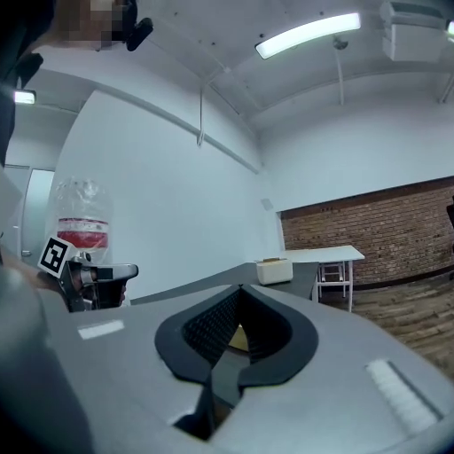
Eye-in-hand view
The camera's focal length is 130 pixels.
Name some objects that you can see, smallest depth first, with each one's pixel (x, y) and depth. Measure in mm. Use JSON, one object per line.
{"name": "white box", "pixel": [270, 271], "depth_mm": 713}
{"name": "white table", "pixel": [324, 256], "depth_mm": 1202}

